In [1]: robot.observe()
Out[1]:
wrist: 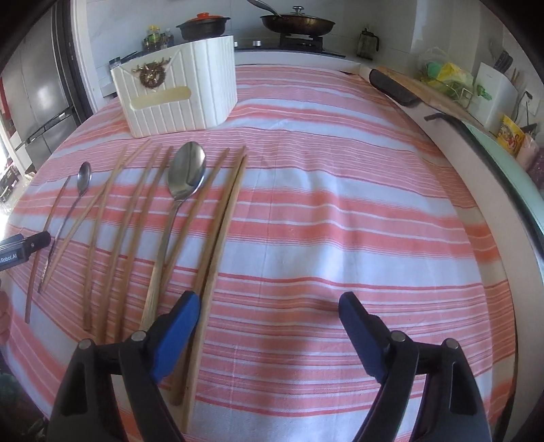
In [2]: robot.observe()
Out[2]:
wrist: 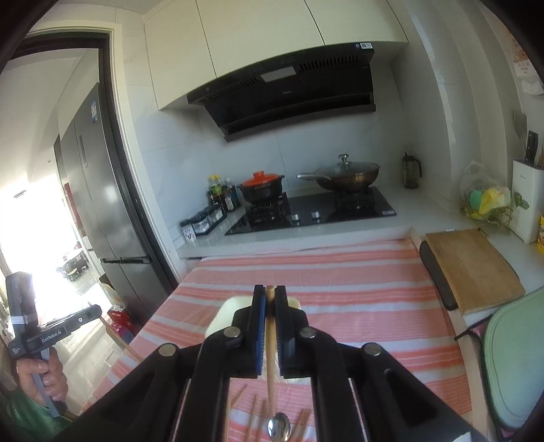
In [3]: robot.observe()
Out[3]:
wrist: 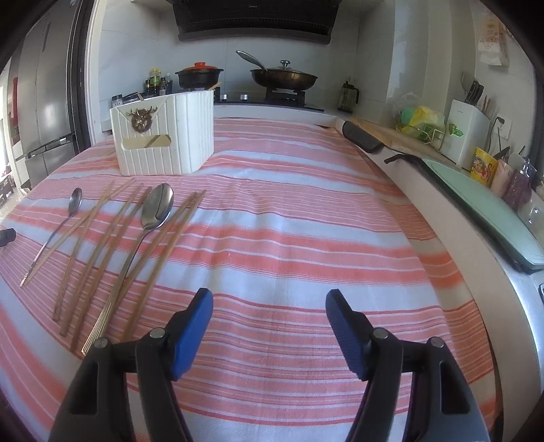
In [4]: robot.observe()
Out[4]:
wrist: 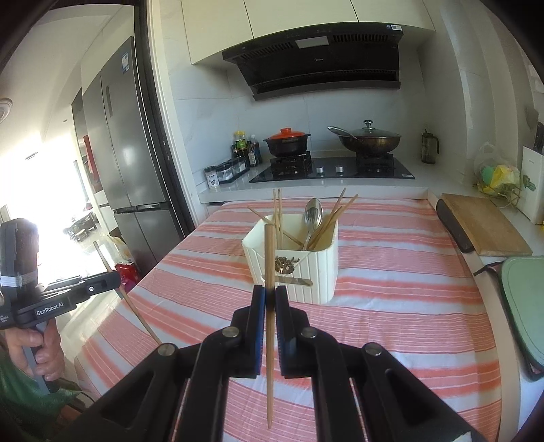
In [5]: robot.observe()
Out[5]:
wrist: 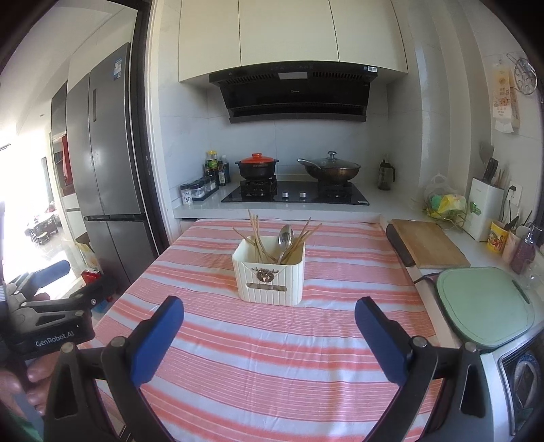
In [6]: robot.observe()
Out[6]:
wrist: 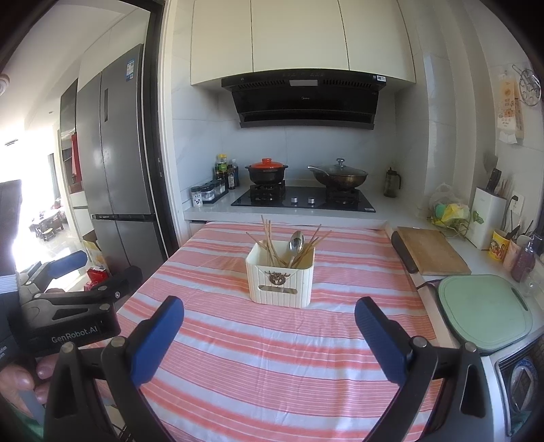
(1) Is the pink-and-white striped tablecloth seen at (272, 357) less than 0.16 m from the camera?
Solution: no
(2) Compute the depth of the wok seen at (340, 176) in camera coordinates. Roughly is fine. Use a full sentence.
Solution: Looking through the camera, the wok seen at (340, 176) is about 0.98 m away.
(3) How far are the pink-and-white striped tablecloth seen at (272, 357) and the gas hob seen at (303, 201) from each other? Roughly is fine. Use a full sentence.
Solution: The 3D distance between the pink-and-white striped tablecloth seen at (272, 357) and the gas hob seen at (303, 201) comes to 0.86 m.
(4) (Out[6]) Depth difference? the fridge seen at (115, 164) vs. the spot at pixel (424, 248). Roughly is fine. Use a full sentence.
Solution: Compared with the spot at pixel (424, 248), the fridge seen at (115, 164) is farther from the lens by 0.39 m.
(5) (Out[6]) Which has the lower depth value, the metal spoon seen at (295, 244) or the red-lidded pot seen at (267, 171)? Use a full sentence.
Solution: Comparing the metal spoon seen at (295, 244) with the red-lidded pot seen at (267, 171), the nearer to the camera is the metal spoon.
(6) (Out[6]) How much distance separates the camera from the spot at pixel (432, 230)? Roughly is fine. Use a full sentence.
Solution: Relative to the camera, the spot at pixel (432, 230) sits at a depth of 0.69 m.
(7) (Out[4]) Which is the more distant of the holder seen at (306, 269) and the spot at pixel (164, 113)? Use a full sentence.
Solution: Seen from the camera, of the holder seen at (306, 269) and the spot at pixel (164, 113) the further one is the spot at pixel (164, 113).
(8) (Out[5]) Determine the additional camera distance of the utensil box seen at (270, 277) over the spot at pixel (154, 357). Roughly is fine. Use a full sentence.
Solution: From the camera, the utensil box seen at (270, 277) is more distant than the spot at pixel (154, 357) by 0.38 m.
